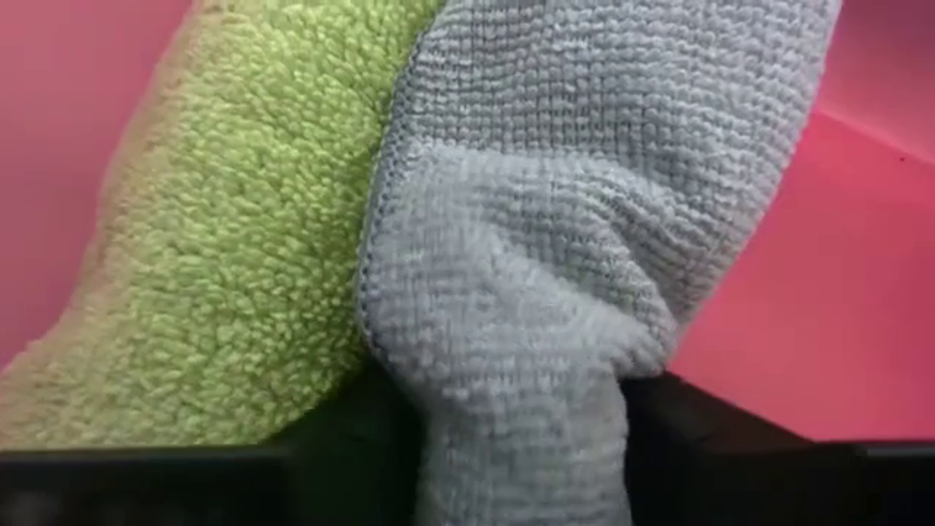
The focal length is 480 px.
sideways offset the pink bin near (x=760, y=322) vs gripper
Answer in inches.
right: 3 in

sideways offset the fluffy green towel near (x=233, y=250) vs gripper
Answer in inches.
left: 2 in

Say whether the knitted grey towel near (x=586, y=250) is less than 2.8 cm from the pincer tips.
no

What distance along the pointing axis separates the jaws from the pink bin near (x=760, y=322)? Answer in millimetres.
26 mm

